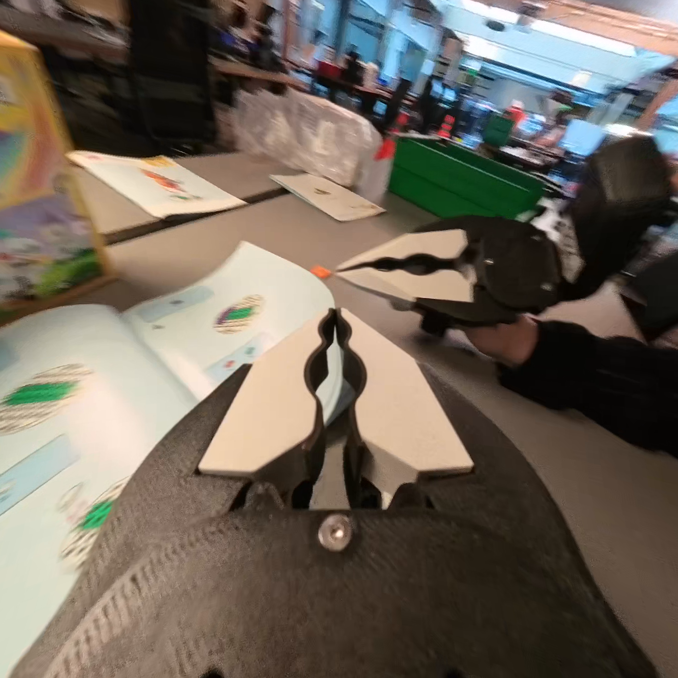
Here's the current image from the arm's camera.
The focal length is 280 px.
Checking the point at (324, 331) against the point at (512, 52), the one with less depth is the point at (324, 331).
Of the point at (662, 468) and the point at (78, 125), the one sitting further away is the point at (78, 125).
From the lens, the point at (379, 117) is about 4.24 metres away.
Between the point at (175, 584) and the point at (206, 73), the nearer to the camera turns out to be the point at (175, 584).
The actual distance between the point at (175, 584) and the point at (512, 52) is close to 7.14 metres.
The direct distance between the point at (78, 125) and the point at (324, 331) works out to 3.53 metres.
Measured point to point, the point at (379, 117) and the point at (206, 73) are 3.36 metres apart.
